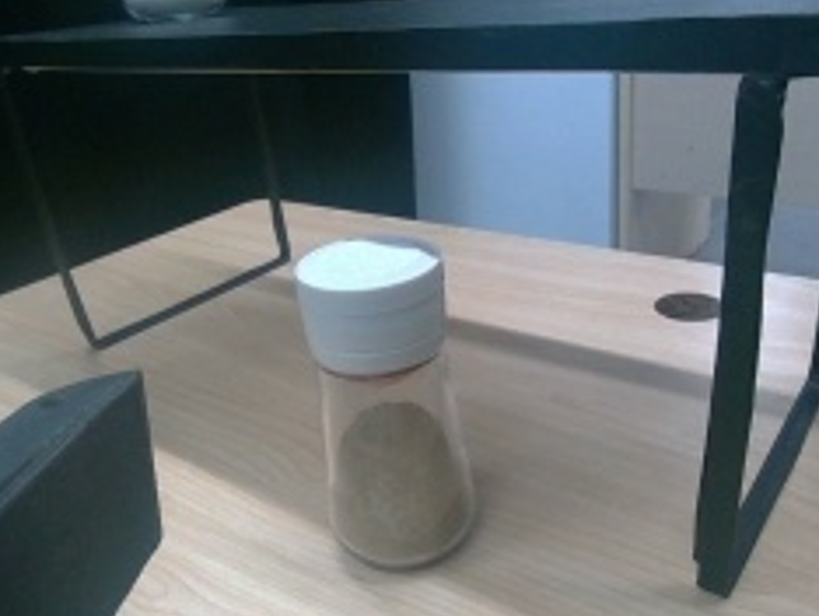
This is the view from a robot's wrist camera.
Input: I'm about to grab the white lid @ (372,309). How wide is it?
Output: roughly 2.4 inches
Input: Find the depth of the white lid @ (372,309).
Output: Roughly 12.6 inches.
